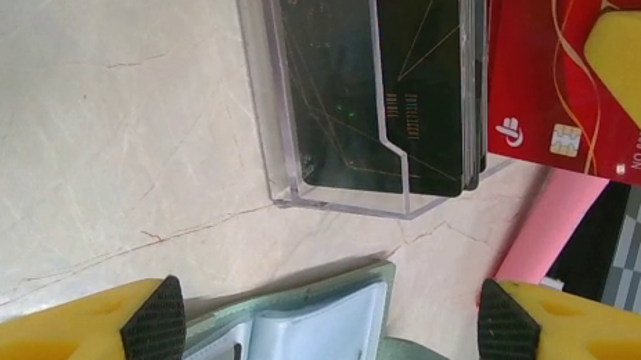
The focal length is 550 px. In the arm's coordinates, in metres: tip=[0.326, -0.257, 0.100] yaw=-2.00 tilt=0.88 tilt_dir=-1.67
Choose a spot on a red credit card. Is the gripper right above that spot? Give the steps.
Red credit card: pixel (536, 18)
Where the gripper would land: (102, 196)
Error right in the picture ~ 0.106 m
Error up in the picture ~ 0.044 m
Picture right, in the arm's axes = (cos(yaw), sin(yaw)) = (cos(-2.00), sin(-2.00)) = (-0.416, -0.909)
Picture up, in the arm's axes = (-sin(yaw), cos(yaw)) = (0.909, -0.416)
Move = error right * picture right + error up * picture up = 0.106 * (-0.416, -0.909) + 0.044 * (0.909, -0.416) = (-0.004, -0.115) m
New position = tip + move = (0.326, -0.257) + (-0.004, -0.115) = (0.322, -0.372) m
Length of the move = sqrt((-0.004)**2 + (-0.115)**2) = 0.115 m
Lined up (within 0.02 m)? 0.115 >= 0.02, so no
